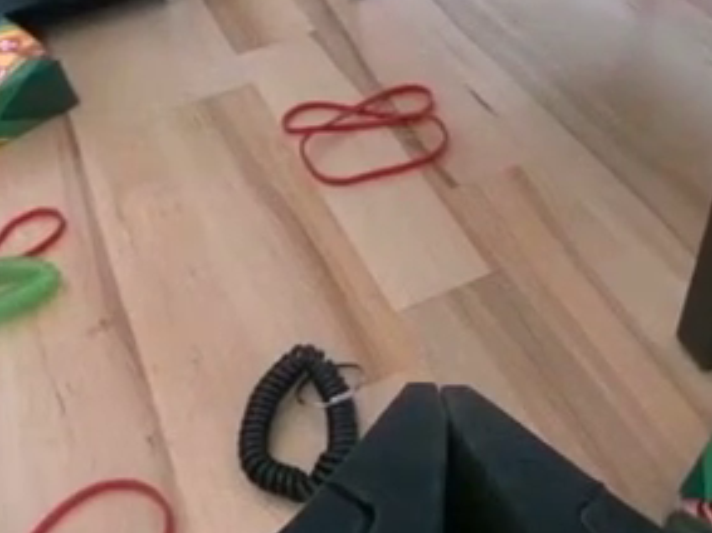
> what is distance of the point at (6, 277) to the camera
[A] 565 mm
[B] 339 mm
B
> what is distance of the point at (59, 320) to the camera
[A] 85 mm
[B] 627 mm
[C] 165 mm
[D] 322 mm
D
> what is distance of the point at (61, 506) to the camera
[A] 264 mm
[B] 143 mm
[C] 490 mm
A
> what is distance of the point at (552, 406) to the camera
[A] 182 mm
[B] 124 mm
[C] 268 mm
C
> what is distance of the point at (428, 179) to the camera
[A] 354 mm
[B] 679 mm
A
